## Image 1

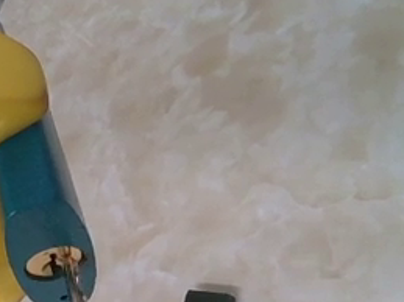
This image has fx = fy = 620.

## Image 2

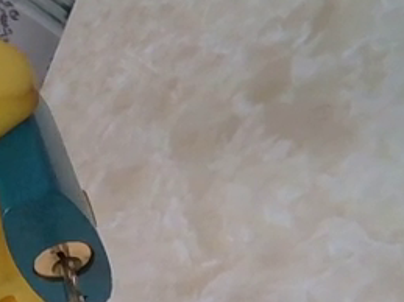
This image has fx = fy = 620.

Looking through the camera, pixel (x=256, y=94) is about 453 millimeters away.
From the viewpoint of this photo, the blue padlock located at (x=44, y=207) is 94 millimeters away.
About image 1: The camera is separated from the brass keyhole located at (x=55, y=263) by 109 millimeters.
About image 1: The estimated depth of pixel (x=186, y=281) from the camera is 374 millimeters.
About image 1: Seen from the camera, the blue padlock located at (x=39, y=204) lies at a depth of 95 millimeters.
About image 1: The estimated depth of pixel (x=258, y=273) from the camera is 349 millimeters.
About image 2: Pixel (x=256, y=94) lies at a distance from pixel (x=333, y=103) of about 67 millimeters.
